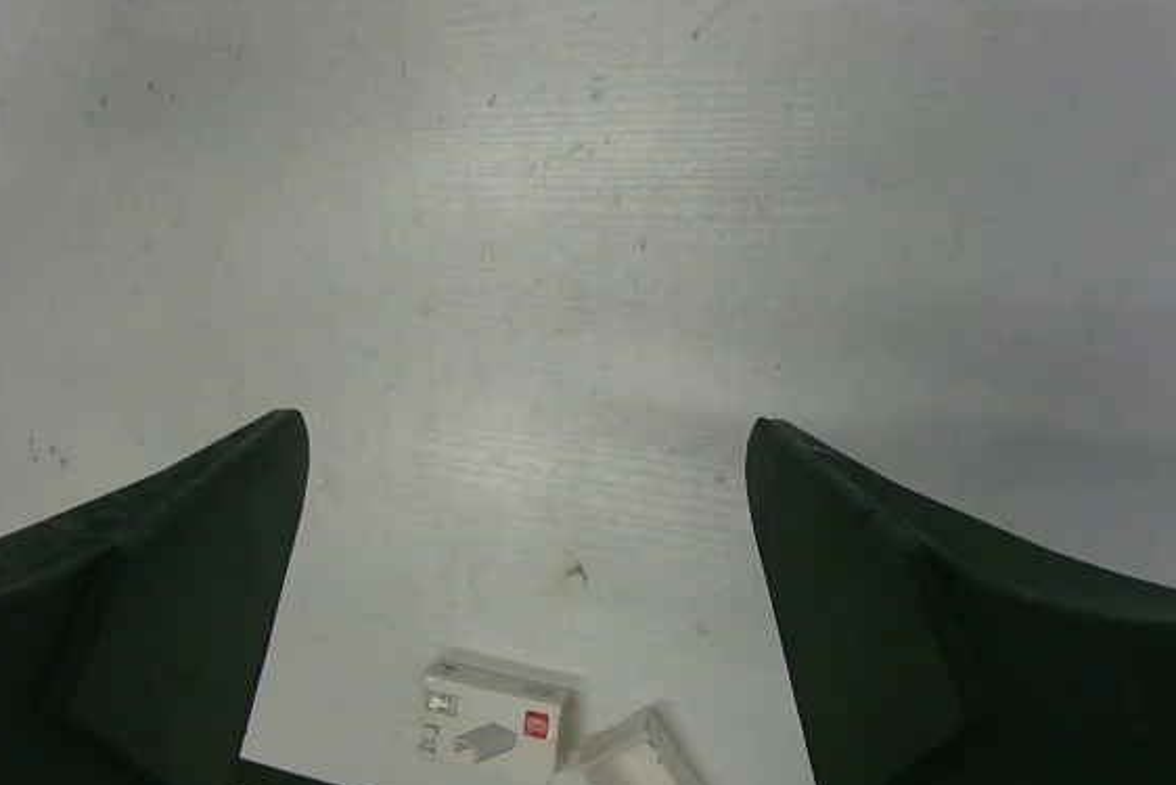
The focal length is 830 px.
Ignore everything else; how wide is the small staple box? Tell me briefly.
Looks like 0.049 meters.
Depth reading at the small staple box? Tell me briefly.
It's about 0.284 meters away.
